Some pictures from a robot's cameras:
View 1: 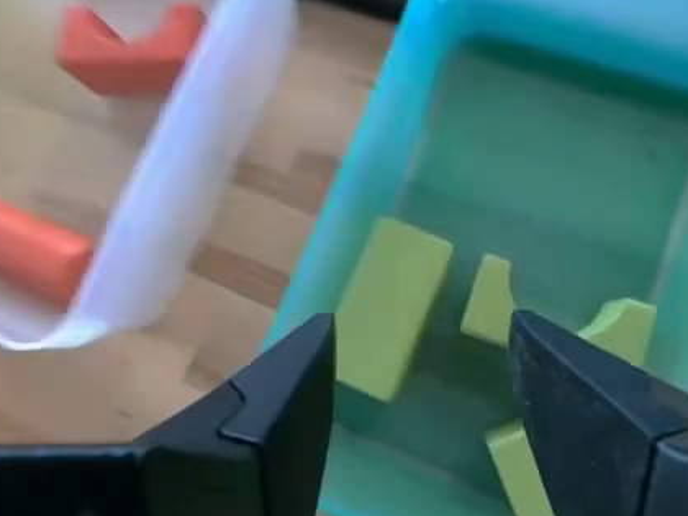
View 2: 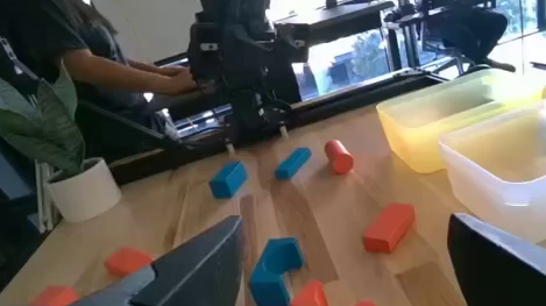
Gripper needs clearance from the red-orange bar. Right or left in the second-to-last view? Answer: Right.
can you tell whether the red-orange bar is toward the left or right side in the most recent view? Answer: Right.
